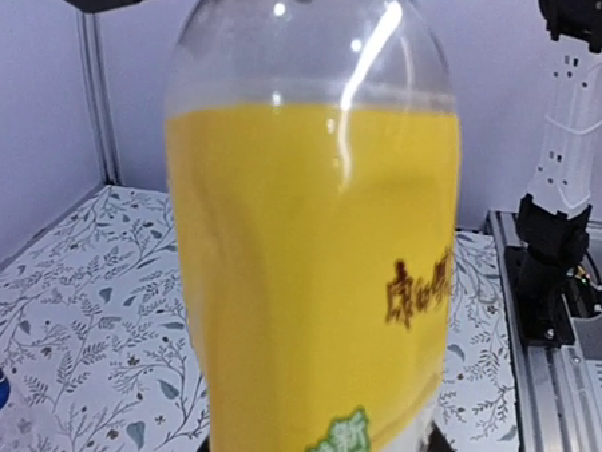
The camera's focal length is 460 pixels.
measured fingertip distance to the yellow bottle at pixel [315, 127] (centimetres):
7.6
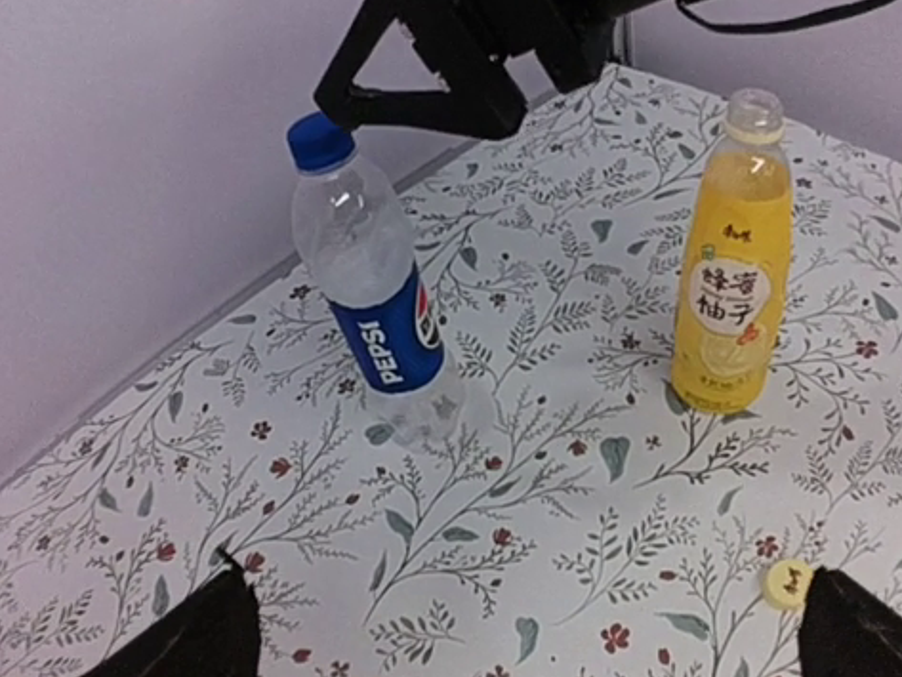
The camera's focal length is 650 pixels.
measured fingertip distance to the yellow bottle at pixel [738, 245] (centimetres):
26.3
